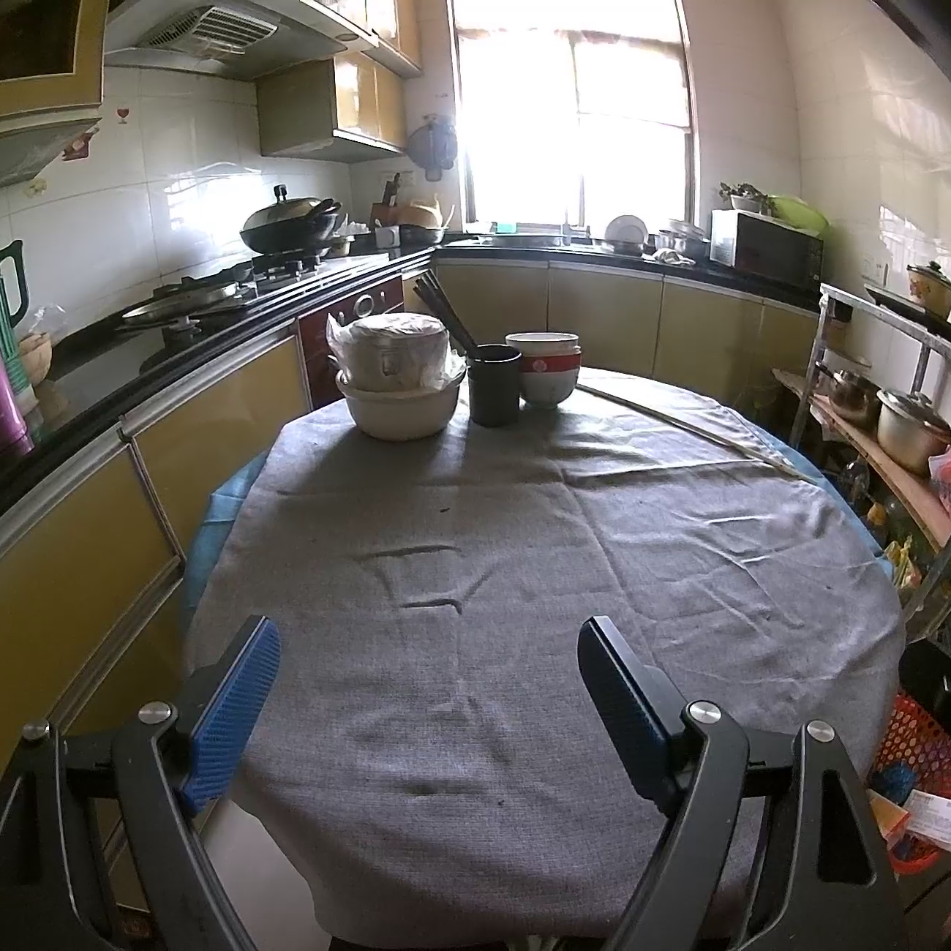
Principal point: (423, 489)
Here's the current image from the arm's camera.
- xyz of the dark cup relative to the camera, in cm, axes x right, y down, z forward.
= [9.5, -17.2, 60.2]
